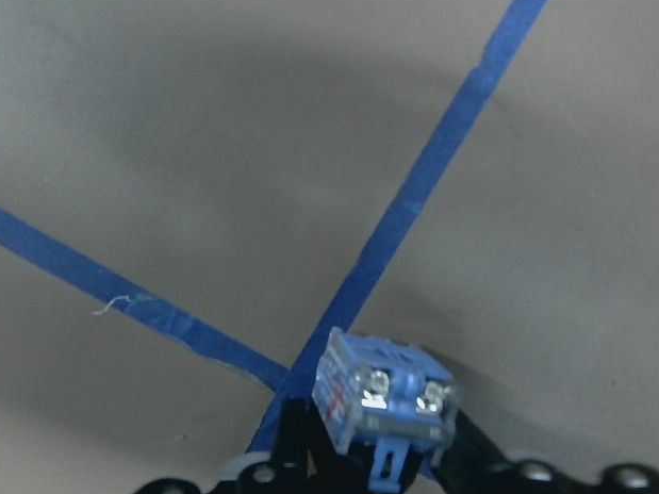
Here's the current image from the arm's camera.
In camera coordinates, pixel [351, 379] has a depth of 12 centimetres.
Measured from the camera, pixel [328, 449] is 12 centimetres away.
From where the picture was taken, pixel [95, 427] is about 16 centimetres away.
